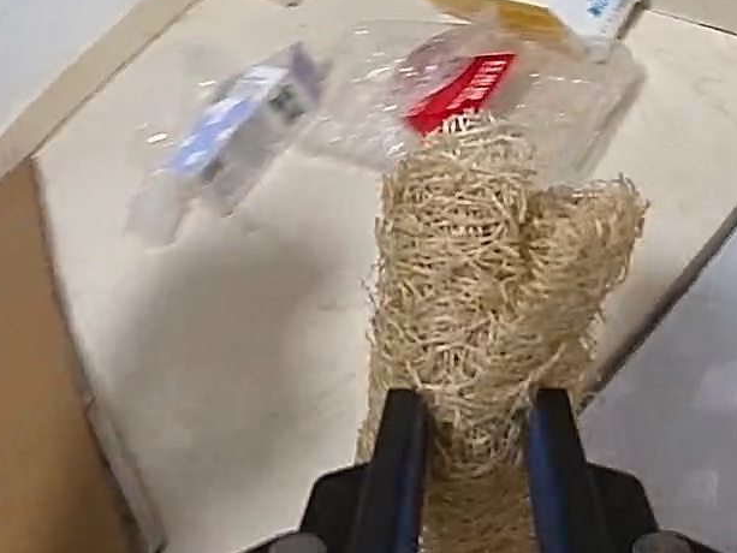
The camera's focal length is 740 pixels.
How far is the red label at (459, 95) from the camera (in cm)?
35.2
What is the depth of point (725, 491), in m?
0.21
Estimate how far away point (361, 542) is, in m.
0.08
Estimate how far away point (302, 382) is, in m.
0.30
